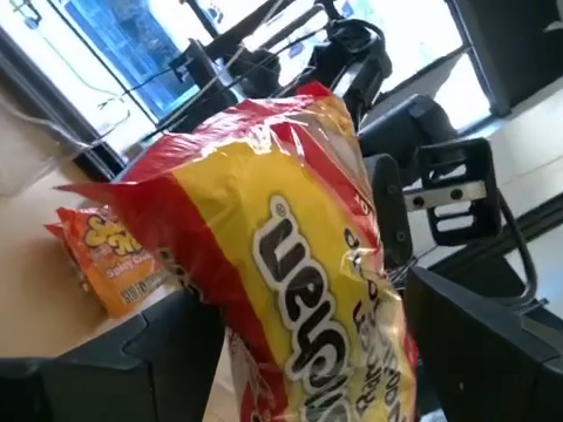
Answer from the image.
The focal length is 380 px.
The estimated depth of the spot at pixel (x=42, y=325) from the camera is 33.3 cm.
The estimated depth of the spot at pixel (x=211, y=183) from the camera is 7.7 cm.
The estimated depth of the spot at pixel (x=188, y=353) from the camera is 7.4 cm.
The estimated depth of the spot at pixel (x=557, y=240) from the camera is 280.1 cm.
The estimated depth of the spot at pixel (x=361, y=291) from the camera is 9.1 cm.
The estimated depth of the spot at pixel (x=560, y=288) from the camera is 281.6 cm.
